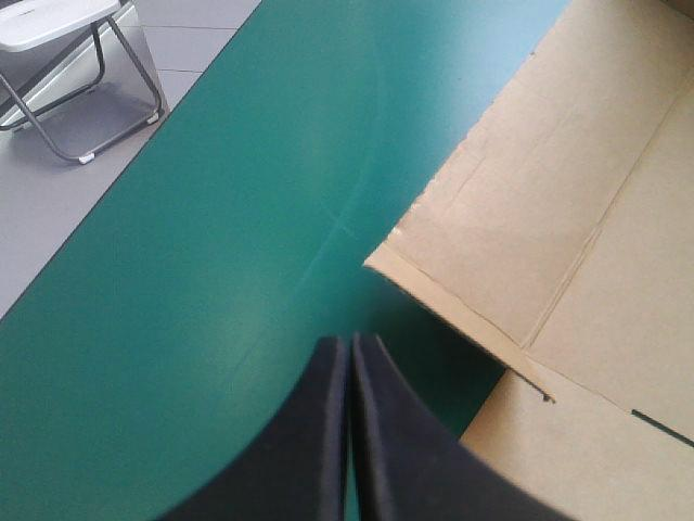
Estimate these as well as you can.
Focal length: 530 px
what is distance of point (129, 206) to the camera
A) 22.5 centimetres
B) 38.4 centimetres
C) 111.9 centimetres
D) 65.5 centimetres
B)
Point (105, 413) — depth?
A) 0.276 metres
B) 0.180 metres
A)
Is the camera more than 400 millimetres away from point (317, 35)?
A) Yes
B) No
A)
